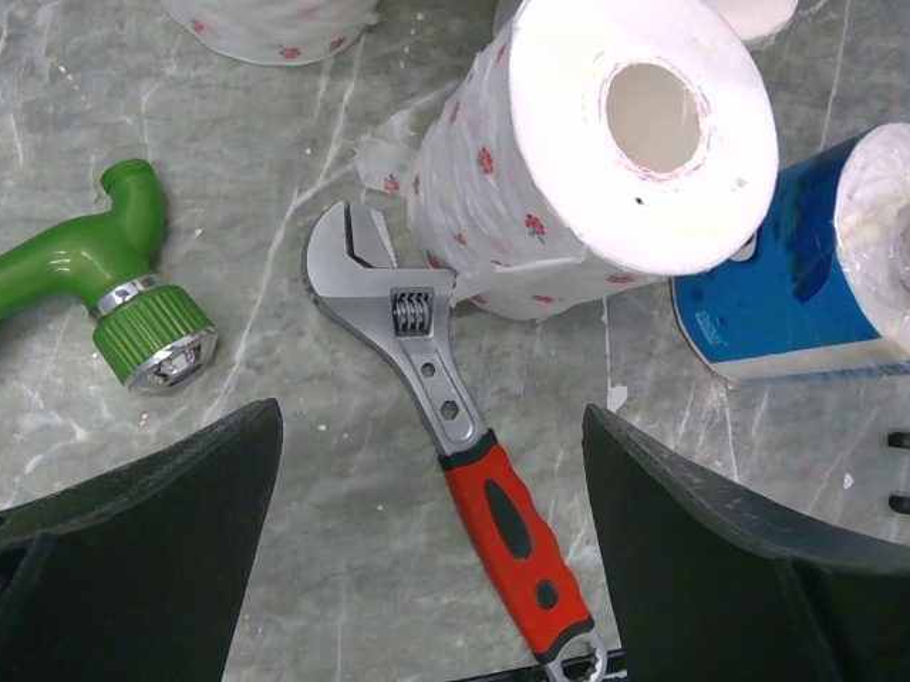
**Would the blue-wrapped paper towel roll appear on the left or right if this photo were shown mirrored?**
Left

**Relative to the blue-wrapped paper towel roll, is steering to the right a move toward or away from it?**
Toward

